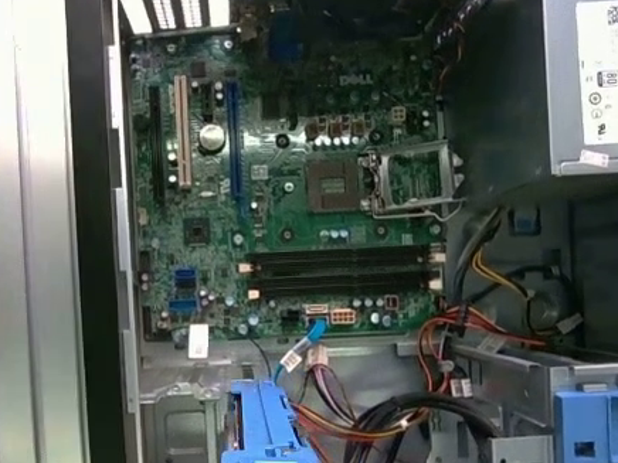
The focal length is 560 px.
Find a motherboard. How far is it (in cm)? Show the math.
Pixel: (295, 180)
Endpoints: (290, 63), (296, 334)
Size in the image = sqrt((296 - 290)^2 + (334 - 63)^2) = 271 px
Physical size ≈ 21.8 cm
Depth = focal length * physical size / size in the image = 560 * 21.8 / 271 = 45.0 cm
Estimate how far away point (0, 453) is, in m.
0.475
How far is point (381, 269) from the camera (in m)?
0.448
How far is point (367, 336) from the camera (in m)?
0.463
